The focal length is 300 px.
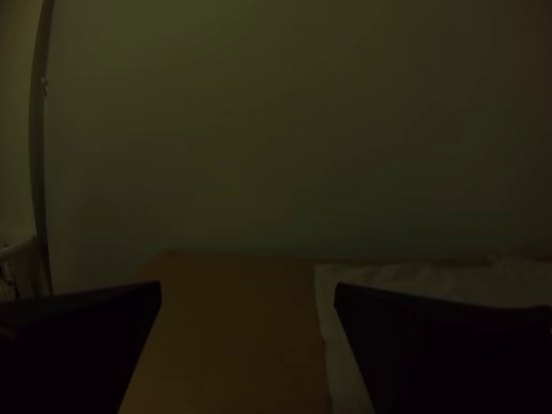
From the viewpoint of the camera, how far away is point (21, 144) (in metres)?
0.571

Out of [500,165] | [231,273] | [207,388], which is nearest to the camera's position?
[207,388]

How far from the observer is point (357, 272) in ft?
1.546

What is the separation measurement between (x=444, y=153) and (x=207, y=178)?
49.5 cm

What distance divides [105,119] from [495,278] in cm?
86.0

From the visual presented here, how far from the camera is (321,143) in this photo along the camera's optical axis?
55.4cm

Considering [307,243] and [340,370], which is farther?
[307,243]

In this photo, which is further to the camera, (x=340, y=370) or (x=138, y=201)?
(x=138, y=201)

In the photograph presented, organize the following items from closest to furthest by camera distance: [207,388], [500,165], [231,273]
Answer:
[207,388]
[231,273]
[500,165]

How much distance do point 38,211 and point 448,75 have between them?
1.053 meters

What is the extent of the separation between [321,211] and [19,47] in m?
0.945

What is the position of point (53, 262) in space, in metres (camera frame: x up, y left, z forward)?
(-0.154, 0.611, 0.641)

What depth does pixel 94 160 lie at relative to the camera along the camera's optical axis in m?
0.577

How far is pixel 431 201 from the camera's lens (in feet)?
1.858

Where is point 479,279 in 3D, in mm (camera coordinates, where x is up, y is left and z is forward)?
(-125, -370, 430)

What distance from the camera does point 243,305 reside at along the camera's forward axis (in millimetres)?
356

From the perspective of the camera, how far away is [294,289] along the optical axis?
1.330 ft

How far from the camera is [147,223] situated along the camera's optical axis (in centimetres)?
60.0

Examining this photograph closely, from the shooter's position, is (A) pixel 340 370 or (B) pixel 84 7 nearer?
(A) pixel 340 370

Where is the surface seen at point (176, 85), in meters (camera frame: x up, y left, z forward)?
(0.249, 0.197, 0.541)

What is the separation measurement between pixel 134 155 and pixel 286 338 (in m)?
0.488

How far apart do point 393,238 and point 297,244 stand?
203 mm

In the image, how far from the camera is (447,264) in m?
0.497
